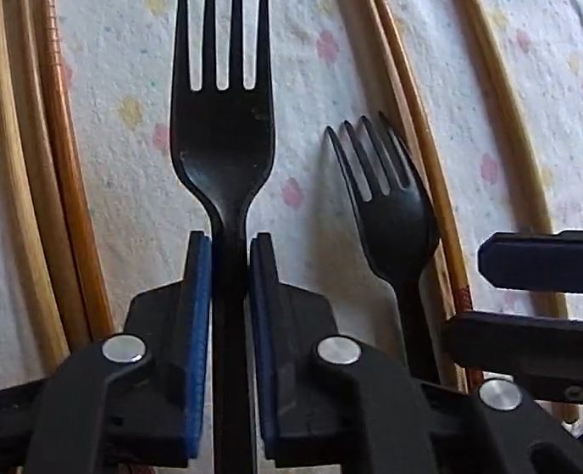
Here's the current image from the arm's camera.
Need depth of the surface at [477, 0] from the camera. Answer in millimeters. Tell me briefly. Its depth is about 173 mm.
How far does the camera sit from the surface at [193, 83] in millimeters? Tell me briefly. It's about 128 mm away.
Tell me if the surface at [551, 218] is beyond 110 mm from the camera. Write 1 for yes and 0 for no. 1
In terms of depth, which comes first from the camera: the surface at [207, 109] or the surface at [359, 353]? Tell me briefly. The surface at [359, 353], by the look of it.
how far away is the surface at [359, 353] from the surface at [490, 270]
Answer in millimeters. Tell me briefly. I get 86 mm.
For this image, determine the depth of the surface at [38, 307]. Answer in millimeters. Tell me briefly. Maybe 144 mm.
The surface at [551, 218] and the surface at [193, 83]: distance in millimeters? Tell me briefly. Close to 151 mm.
